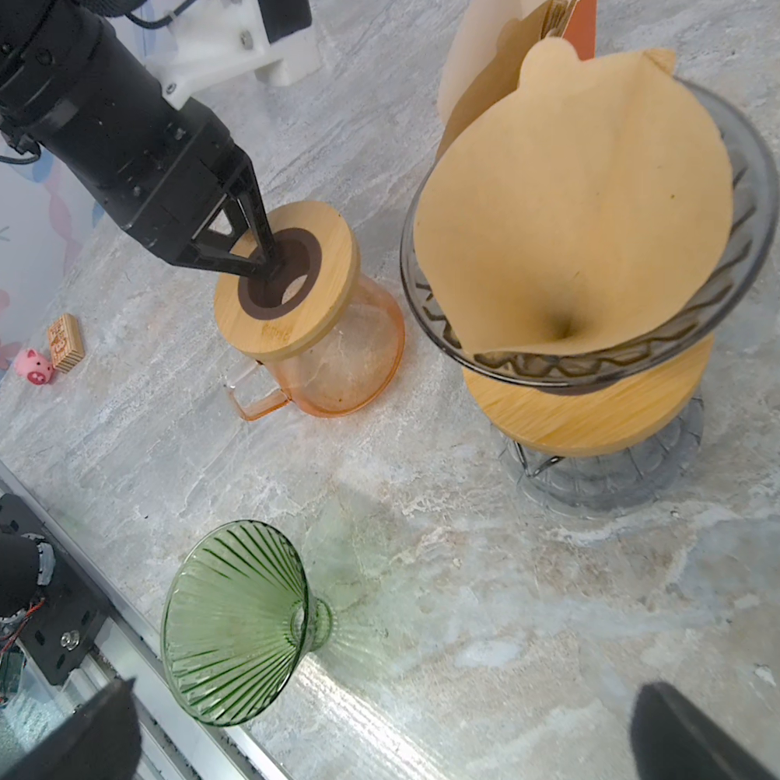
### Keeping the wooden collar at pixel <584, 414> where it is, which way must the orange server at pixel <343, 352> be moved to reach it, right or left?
right

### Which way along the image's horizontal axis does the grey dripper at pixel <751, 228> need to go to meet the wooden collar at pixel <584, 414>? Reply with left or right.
left

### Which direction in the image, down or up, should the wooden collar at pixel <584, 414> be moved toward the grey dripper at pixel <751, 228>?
up

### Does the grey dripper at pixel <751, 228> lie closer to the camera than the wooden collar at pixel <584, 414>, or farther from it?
closer

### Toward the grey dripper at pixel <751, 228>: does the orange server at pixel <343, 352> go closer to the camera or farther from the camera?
closer

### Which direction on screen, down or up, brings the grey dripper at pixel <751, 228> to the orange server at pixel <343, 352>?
down

